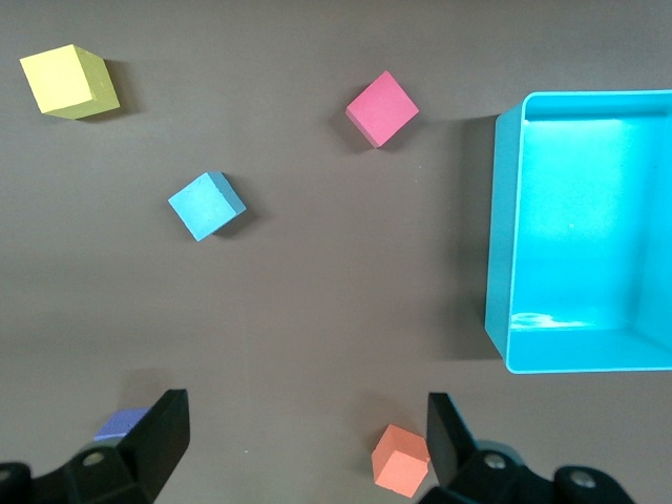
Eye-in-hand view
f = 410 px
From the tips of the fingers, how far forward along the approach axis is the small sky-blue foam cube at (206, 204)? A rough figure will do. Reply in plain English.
335 millimeters.
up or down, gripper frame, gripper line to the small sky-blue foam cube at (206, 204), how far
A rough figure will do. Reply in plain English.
81 millimeters up in the tool frame.
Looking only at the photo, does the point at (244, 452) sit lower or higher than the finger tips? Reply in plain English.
The point at (244, 452) is lower in the photo.
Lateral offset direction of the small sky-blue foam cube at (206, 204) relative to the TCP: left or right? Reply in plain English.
From what I can see, left.
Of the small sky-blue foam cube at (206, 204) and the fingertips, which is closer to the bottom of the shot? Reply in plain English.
The fingertips are nearer the bottom of the shot than the small sky-blue foam cube at (206, 204).
